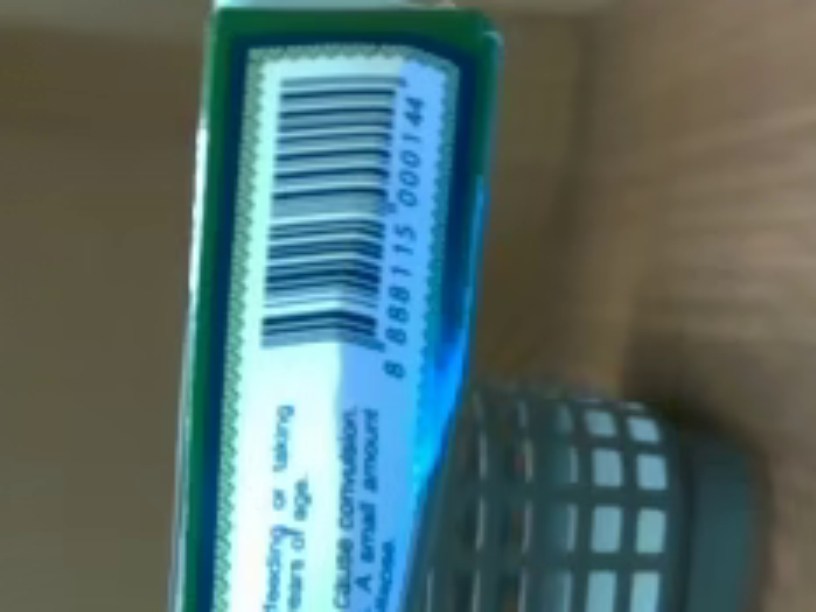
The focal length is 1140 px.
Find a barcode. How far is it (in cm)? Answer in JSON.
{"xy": [330, 131], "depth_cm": 8.0}
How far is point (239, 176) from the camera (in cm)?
8.0
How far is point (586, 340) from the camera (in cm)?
79.9
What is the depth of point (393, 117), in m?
0.079
